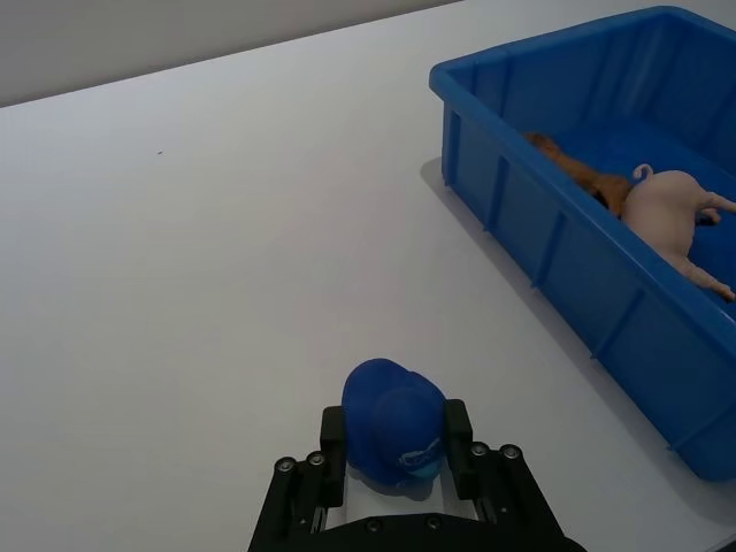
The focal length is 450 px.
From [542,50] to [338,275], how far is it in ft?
0.56

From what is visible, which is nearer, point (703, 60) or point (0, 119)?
point (703, 60)

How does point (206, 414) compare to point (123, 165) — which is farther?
point (123, 165)

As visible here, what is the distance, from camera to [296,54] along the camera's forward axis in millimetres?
408

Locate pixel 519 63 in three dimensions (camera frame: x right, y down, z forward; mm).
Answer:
(84, -116, 253)

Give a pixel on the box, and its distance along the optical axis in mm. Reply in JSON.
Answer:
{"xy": [541, 246], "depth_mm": 216}

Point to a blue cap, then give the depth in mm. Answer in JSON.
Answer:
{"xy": [393, 424], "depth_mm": 148}

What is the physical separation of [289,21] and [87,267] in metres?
0.31

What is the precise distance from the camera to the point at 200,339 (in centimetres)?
22.1

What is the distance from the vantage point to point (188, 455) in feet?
0.61

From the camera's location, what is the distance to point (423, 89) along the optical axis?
0.36 metres

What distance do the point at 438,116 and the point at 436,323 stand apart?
0.18 meters

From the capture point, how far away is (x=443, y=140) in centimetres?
26.6

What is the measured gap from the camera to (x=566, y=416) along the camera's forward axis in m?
0.19

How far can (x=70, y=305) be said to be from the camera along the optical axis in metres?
0.23

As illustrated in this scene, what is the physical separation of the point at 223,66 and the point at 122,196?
175mm

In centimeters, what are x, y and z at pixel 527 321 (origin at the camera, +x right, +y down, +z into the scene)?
(7.8, 2.6, 22.4)

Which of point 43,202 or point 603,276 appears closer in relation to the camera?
point 603,276

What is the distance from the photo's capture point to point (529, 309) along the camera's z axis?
22.8cm
